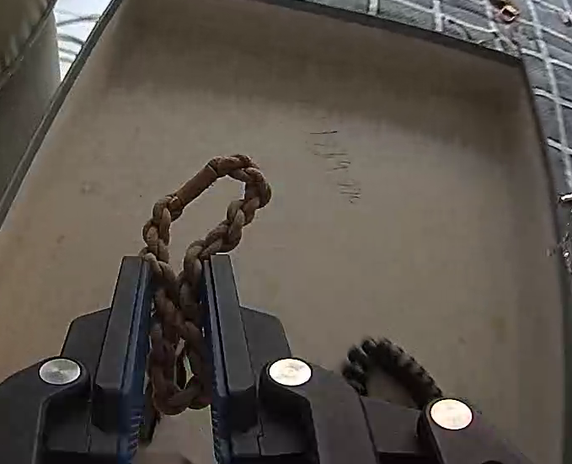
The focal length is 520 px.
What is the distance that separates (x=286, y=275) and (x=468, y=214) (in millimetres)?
92

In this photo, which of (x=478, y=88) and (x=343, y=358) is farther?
(x=478, y=88)

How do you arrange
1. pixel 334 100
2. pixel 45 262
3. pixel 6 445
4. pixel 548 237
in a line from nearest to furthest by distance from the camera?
1. pixel 6 445
2. pixel 45 262
3. pixel 548 237
4. pixel 334 100

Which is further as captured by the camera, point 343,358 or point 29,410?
point 343,358

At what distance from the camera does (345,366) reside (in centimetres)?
17.7

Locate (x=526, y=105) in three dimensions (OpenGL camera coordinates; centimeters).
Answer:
(12.2, 5.6, -23.5)

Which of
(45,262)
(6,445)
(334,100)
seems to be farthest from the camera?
(334,100)

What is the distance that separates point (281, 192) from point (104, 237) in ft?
0.24

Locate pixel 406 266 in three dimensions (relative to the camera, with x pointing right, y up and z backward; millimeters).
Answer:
(49, -15, -210)

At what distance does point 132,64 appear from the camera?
0.746 feet

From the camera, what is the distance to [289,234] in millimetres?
206

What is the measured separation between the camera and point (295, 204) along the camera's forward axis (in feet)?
0.70

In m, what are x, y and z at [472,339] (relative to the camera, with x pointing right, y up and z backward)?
(0.076, -0.045, -0.200)

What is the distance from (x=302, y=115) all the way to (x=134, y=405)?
7.06 inches

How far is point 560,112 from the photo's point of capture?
0.28 m

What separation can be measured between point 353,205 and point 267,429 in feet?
0.49

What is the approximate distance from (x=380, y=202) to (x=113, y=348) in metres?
0.16

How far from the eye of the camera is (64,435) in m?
0.07

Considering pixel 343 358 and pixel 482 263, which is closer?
pixel 343 358

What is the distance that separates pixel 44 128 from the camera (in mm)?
175

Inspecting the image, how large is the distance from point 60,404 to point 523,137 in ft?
0.76

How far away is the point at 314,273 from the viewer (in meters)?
0.20

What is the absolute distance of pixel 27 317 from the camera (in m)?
0.17
